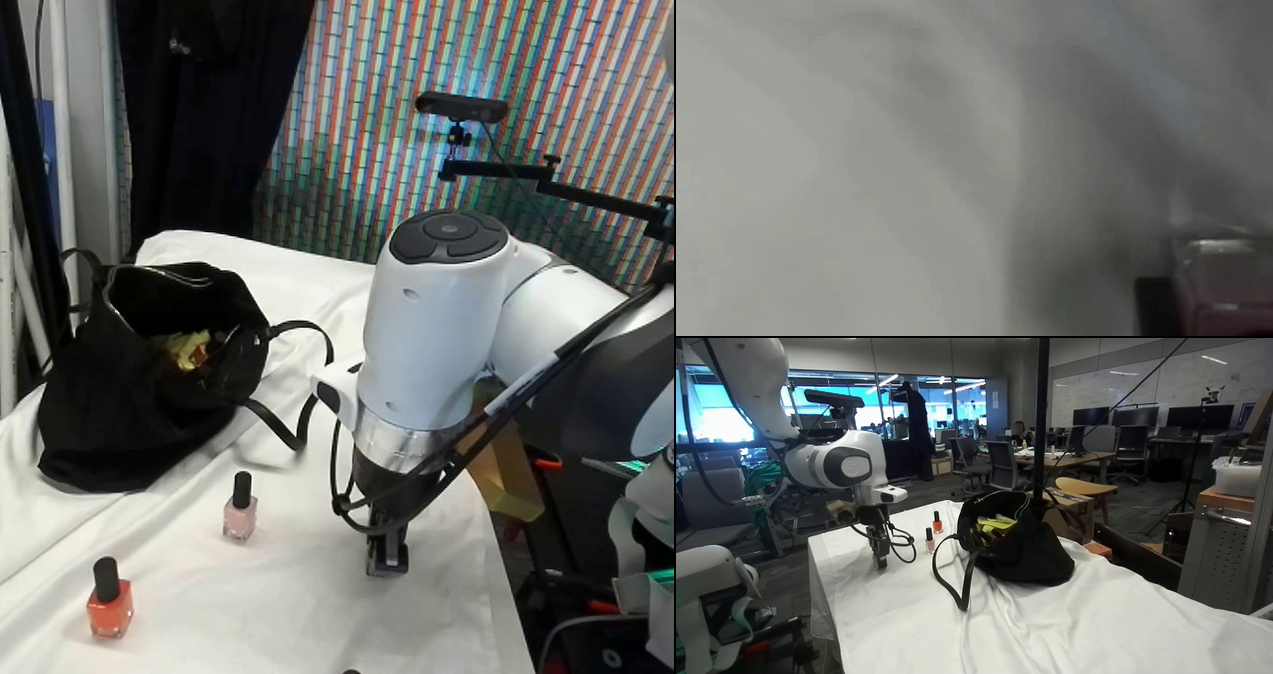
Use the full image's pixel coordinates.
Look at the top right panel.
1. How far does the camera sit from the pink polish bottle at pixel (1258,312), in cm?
12.9 cm
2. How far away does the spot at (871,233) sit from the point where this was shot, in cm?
18.6 cm
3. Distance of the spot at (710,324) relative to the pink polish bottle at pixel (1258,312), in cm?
13.6 cm
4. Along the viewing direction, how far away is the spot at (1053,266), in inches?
7.0 in
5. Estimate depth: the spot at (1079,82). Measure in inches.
6.6 in
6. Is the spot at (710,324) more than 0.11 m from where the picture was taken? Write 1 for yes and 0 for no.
1
